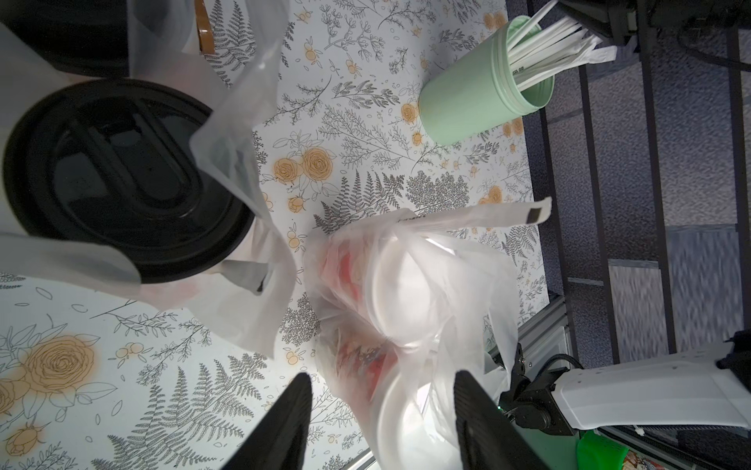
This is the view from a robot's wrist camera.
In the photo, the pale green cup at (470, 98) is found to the right of the gripper.
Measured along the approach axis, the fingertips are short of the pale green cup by 31.4 centimetres.
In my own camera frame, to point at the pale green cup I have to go up.
